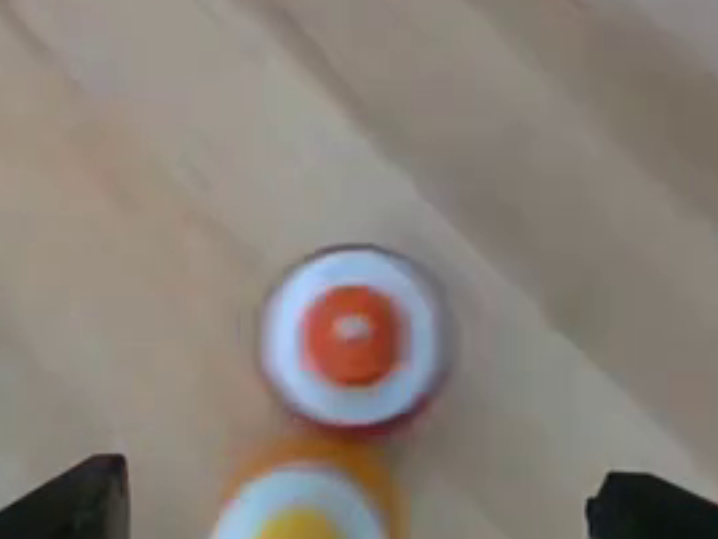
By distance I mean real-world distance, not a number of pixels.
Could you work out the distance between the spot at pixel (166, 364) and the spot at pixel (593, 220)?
0.118 m
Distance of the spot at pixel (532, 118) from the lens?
0.234 m
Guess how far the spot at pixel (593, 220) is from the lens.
0.231 m
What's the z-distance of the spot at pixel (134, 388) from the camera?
0.225 m
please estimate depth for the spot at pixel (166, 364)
0.226 m
